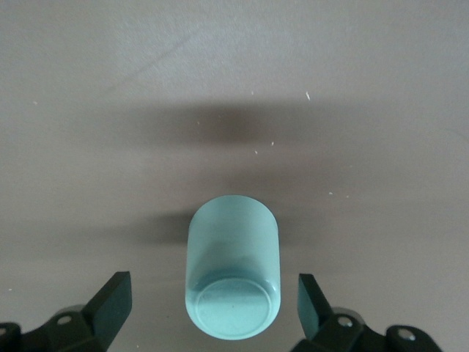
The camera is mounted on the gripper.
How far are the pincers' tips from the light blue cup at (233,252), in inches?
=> 0.7 in
